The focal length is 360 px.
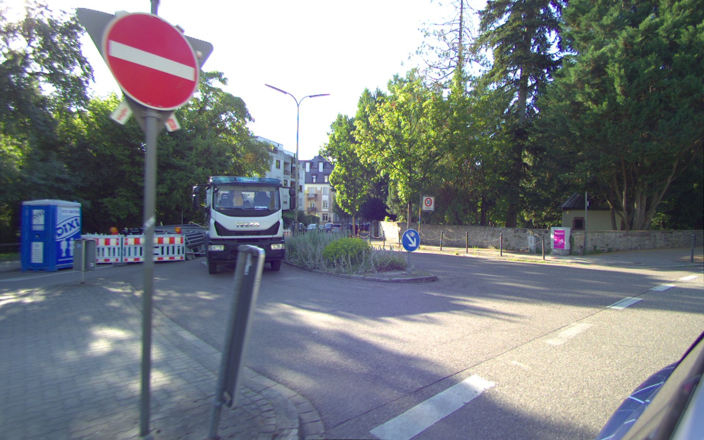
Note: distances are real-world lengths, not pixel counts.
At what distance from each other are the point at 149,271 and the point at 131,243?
2.83 meters

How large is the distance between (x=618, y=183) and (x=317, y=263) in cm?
1788

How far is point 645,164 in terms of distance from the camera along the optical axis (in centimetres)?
1919

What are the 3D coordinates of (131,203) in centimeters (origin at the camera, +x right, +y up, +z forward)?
(-1185, 64, 1995)

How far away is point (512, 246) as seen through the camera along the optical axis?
64.9 ft

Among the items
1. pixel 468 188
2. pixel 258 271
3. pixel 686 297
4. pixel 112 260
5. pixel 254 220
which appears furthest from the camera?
pixel 468 188

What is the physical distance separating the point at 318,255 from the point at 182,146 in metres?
14.5

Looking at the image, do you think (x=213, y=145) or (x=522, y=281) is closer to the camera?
(x=522, y=281)

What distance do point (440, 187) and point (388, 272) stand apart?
660 inches

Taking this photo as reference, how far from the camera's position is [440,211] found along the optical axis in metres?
23.6

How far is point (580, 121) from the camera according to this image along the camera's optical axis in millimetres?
17255

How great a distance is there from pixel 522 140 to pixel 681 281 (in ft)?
51.5

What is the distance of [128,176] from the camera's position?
19.7 m

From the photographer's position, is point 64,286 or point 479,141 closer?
point 64,286

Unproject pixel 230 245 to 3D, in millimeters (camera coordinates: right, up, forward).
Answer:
(-3261, -811, 10183)

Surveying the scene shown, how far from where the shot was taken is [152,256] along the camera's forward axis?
13.9m

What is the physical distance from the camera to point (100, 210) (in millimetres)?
21562

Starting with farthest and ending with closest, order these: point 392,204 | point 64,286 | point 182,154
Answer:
point 392,204 > point 182,154 > point 64,286

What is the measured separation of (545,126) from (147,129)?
21.2 meters

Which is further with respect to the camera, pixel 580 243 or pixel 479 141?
pixel 479 141

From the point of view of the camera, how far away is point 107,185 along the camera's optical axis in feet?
71.0

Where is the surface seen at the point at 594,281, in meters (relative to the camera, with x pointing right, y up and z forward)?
(6.37, -1.62, 9.36)

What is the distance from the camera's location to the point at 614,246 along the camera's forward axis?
17.3 metres
